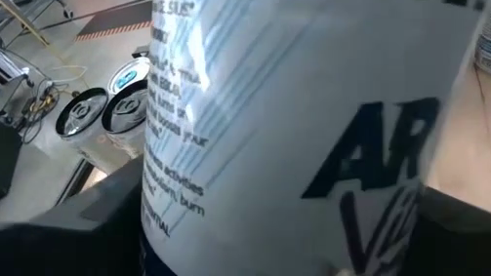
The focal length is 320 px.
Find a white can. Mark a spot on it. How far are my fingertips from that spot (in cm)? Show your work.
Where the fingertips would meet: pixel (248, 158), depth ≈ 11.0 cm
White can: pixel (317, 16), depth ≈ 4.8 cm
Ahead = object depth - fingertip depth = 4.8 - 11.0 = -6.2 cm
Right of the fingertips ≈ 0.5 cm
Down from the fingertips ≈ -3.2 cm
Straight-line distance = √(ahead² + right² + down²) = √((-6.2)² + 0.5² + (-3.2)²) = 7.0 cm
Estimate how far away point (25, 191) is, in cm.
205.8
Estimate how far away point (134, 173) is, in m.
0.081
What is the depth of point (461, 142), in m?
0.312
